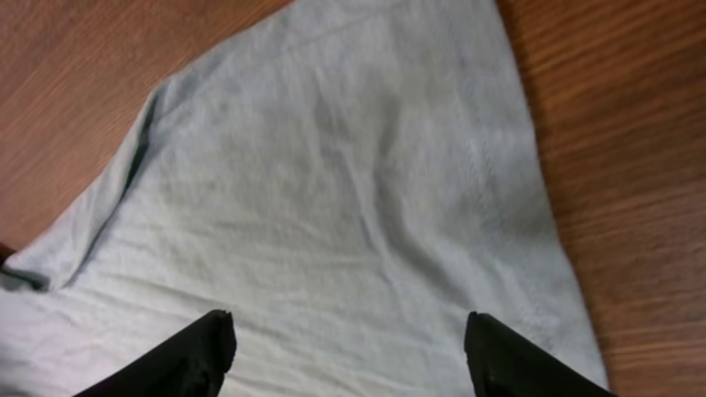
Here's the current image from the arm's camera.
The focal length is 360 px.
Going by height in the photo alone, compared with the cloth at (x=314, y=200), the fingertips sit lower.
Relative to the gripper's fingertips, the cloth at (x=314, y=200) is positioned 1.5 cm left, 0.5 cm up and 6.9 cm forward.
